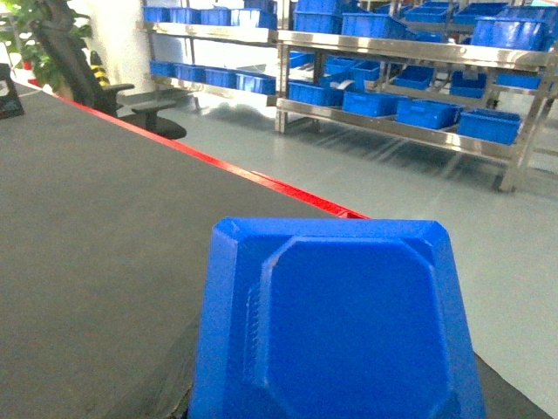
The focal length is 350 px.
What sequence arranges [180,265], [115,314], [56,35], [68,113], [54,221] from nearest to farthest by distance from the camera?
[115,314] < [180,265] < [54,221] < [68,113] < [56,35]

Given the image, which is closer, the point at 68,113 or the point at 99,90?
the point at 68,113

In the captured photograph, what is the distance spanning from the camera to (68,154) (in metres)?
0.77

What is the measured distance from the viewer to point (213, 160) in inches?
30.03

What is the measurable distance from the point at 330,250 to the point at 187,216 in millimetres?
520

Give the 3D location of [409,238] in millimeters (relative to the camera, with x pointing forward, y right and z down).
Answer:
(66, 23, 4)

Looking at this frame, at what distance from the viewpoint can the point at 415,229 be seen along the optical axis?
69mm

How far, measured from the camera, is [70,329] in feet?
1.15

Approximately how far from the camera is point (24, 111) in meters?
1.02

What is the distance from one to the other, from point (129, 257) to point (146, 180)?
25.2cm

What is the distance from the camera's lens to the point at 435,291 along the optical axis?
6.3cm

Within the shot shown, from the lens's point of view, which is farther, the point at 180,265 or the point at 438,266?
the point at 180,265

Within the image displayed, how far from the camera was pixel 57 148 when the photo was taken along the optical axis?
0.80m

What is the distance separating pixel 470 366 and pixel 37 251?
0.54 metres

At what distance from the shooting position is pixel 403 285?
6.4cm

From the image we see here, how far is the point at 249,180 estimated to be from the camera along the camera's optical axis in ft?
2.22

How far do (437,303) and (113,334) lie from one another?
0.36 meters

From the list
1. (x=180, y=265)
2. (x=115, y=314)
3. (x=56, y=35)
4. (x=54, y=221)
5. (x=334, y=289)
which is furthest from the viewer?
(x=56, y=35)

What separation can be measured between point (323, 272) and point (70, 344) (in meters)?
0.36

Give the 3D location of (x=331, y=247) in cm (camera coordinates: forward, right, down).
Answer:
(6.3, 0.8, 0.5)

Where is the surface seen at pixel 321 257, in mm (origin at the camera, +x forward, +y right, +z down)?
(63, 6, 7)

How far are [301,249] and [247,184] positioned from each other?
60.6 centimetres

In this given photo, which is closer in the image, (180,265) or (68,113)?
(180,265)
